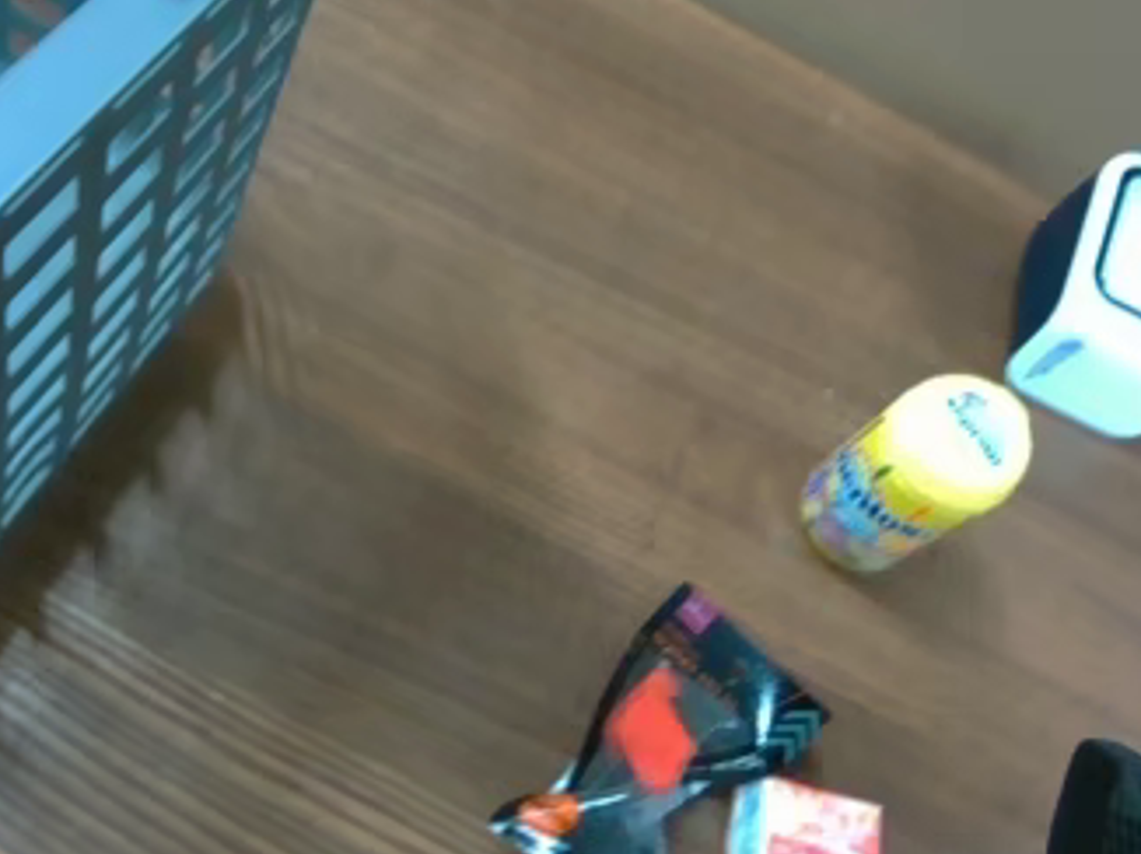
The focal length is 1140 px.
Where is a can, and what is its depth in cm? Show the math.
Position in the image: (925, 470)
Endpoints: (814, 539), (1018, 403)
Size in pixels = sqrt((1018 - 814)^2 + (539 - 403)^2) = 245 px
Real size: about 10.6 cm
Depth = focal length * real size / size in pixels = 1140 * 10.6 / 245 = 49.3 cm
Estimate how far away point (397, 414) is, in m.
0.498
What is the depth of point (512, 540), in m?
0.484
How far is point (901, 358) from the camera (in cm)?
60.3
